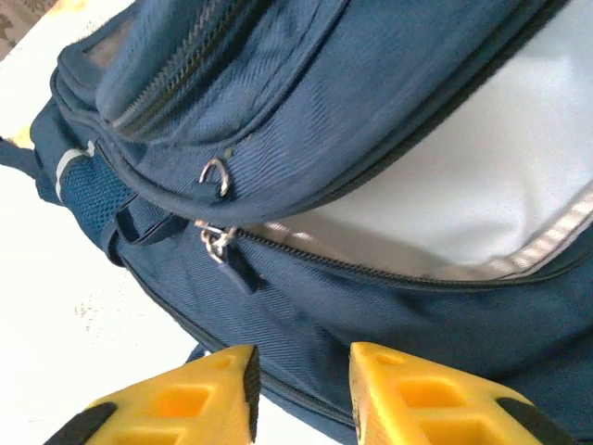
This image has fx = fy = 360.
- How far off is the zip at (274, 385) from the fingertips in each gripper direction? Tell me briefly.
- 1.0cm to the left, 4.4cm down and 3.0cm forward from the fingertips.
